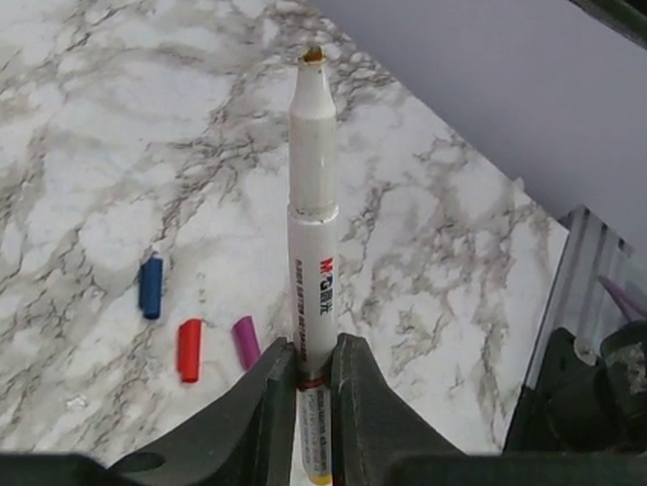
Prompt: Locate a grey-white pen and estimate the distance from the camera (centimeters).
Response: 312,231, 11 centimeters

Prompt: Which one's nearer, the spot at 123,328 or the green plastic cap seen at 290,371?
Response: no green plastic cap in this image

